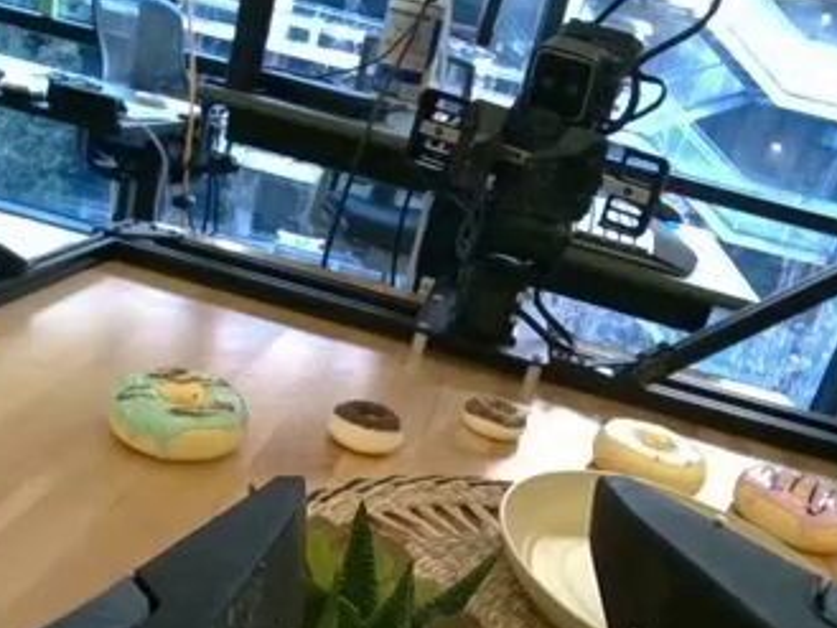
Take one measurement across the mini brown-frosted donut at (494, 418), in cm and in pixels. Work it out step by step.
Physical span ≈ 4.8 cm
Opposite edges: (463, 410), (525, 426)
Apparent span = sqrt((525 - 463)^2 + (426 - 410)^2) = 64 px
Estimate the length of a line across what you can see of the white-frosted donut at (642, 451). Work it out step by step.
Physical span ≈ 7.7 cm
Opposite edges: (596, 437), (704, 469)
Apparent span = sqrt((704 - 596)^2 + (469 - 437)^2) = 113 px
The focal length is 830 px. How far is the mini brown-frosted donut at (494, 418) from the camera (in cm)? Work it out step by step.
Distance from the camera = focal length * physical span / apparent span = 830 * 4.8 / 64 = 62.2 cm
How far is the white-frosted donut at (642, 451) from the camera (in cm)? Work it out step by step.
Distance from the camera = focal length * physical span / apparent span = 830 * 7.7 / 113 = 56.6 cm
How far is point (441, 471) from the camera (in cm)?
55.1
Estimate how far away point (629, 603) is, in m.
0.09
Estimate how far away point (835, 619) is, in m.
0.07
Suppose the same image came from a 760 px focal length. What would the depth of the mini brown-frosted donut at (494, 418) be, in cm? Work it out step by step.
Distance from the camera = focal length * physical span / apparent span = 760 * 4.8 / 64 = 57.0 cm
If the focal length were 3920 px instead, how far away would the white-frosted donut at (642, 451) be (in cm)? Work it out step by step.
Distance from the camera = focal length * physical span / apparent span = 3920 * 7.7 / 113 = 267.1 cm
